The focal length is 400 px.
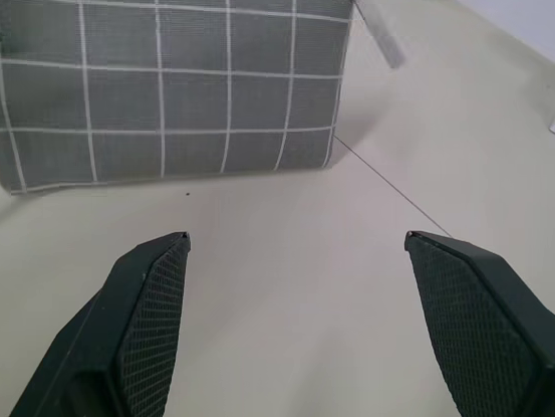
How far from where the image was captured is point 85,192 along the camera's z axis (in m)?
0.225

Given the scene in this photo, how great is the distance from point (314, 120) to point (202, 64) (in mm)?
85

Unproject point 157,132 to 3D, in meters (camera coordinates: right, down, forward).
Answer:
(-0.073, -0.046, 0.237)

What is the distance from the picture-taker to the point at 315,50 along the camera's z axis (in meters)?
0.253

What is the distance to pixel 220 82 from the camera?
239mm

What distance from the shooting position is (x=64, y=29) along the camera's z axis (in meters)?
0.201

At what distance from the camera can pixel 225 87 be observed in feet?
0.792

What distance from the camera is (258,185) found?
0.874 feet

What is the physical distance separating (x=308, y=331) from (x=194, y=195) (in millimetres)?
107

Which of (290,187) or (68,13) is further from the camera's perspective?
(290,187)

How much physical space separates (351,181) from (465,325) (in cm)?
22.4

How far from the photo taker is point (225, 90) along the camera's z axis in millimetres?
242

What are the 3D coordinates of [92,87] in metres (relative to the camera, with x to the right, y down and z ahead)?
(-0.102, -0.067, 0.215)

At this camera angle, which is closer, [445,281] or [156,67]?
[445,281]

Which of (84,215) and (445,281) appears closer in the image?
(445,281)

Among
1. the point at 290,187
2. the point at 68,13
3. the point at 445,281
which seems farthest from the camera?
the point at 290,187

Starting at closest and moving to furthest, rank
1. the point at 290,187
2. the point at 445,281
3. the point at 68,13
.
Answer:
the point at 445,281, the point at 68,13, the point at 290,187

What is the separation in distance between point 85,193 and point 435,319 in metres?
0.203

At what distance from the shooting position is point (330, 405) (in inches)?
7.37

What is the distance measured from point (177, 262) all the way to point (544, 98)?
51.7 cm

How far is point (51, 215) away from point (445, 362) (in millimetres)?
206

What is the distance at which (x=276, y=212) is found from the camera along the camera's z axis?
0.842 ft

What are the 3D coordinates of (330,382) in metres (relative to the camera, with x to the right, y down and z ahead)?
(0.026, 0.086, 0.194)
